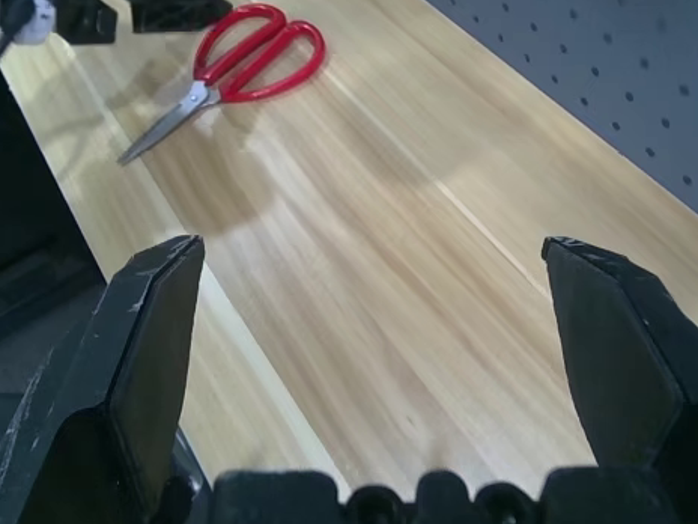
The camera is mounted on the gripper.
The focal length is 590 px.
### From this vantage point, how far off is point (x=415, y=261)? A rough figure will do.
328 mm

### In three-dimensional space, how far apart are point (x=415, y=261) and point (x=622, y=216)? A rough figure will do.
117 mm

### How far off is point (x=47, y=435) from whoever took this picture? A rough figure will do.
72 mm

### How much is the distance from point (x=211, y=63) to point (x=136, y=473)? A rough figure will do.
378 mm

### Point (x=136, y=473) and point (x=193, y=18): which one is nearer to the camera?
point (x=136, y=473)

### which one is more distant point (x=211, y=63) or point (x=440, y=274)
point (x=211, y=63)

### Could you estimate how far point (x=622, y=216) is from the camera? A rough figure will do.
333 mm

